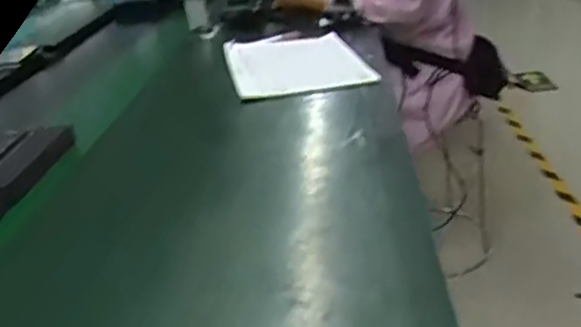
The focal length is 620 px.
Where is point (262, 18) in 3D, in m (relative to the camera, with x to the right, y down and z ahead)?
(-0.062, -0.316, 1.357)

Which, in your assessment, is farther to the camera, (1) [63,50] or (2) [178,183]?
(1) [63,50]

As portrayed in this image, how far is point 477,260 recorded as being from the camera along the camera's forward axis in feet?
6.091

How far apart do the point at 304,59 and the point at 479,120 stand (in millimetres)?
657

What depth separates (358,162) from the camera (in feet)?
2.306

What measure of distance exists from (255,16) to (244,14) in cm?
3.2

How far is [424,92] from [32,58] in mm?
837

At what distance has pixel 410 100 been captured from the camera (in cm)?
135.5

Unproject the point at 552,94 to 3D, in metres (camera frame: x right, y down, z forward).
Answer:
(1.122, -0.294, 2.658)

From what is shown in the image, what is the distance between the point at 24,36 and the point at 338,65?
1.449m

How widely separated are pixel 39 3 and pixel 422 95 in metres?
1.413

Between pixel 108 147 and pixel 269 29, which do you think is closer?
pixel 108 147

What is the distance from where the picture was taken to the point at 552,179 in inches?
79.13

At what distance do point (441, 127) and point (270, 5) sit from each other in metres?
0.564

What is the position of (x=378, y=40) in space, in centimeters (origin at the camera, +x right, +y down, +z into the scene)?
(16.2, -22.7, 114.5)

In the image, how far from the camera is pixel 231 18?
1405 millimetres

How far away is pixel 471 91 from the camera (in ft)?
4.691

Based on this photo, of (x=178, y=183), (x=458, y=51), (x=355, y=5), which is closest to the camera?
(x=178, y=183)

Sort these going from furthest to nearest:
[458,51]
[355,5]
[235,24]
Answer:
1. [235,24]
2. [458,51]
3. [355,5]

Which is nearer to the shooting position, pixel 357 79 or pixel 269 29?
pixel 357 79

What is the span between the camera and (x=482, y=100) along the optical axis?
1.463m

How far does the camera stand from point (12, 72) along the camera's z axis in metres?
1.249

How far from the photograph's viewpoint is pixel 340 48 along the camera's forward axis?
3.383 ft
